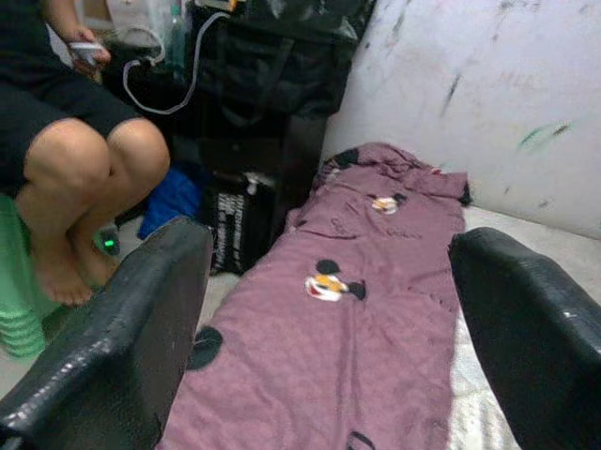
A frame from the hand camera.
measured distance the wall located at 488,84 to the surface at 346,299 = 87.8 centimetres
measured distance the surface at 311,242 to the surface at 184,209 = 62.9 centimetres
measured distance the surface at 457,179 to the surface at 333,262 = 61.2 centimetres
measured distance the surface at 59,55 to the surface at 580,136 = 142.6 centimetres
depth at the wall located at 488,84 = 117.1 centimetres
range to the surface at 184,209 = 133.3 centimetres
